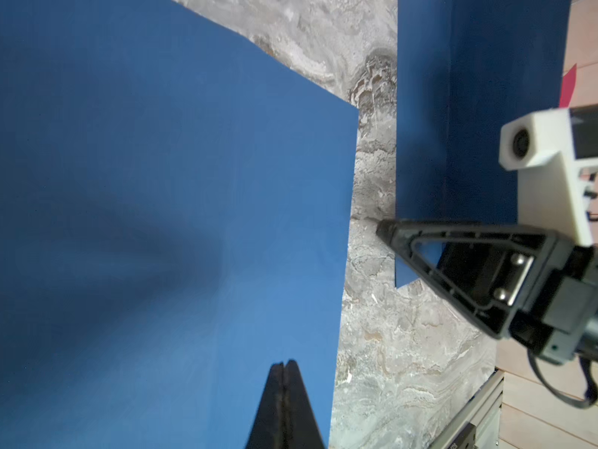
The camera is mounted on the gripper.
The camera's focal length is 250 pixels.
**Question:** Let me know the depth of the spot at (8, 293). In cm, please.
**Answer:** It's about 8.0 cm away.

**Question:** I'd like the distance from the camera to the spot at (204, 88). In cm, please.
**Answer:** It's 11.9 cm away.

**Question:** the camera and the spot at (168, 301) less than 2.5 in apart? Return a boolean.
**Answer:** false

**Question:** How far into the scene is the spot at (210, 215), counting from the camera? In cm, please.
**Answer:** Estimated at 12.4 cm.

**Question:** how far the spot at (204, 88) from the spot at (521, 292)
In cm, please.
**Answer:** My estimate is 19.6 cm.

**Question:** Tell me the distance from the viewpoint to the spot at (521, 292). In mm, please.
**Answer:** Looks like 145 mm.

